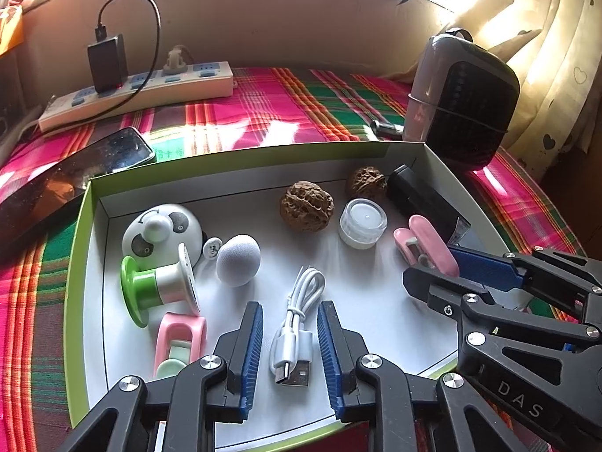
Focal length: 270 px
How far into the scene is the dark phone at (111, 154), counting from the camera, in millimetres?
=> 178 mm
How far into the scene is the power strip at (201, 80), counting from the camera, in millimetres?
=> 252 mm
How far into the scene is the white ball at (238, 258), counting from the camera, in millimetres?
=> 122 mm
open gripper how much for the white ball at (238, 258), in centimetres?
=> 2 cm
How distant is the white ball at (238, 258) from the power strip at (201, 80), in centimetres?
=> 24 cm
